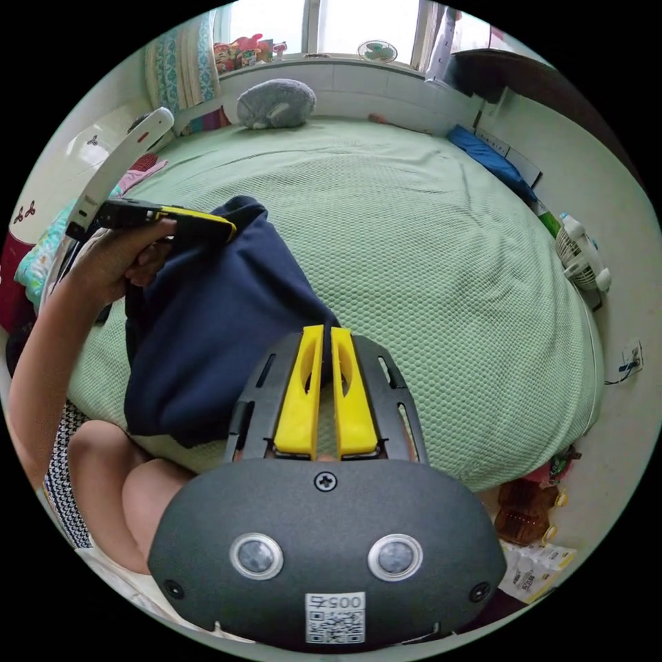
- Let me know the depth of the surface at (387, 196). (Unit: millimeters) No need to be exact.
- 338 mm.
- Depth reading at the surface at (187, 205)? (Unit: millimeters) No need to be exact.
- 334 mm.
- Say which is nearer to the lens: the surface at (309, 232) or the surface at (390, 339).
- The surface at (390, 339).
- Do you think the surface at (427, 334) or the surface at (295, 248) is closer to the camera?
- The surface at (427, 334).
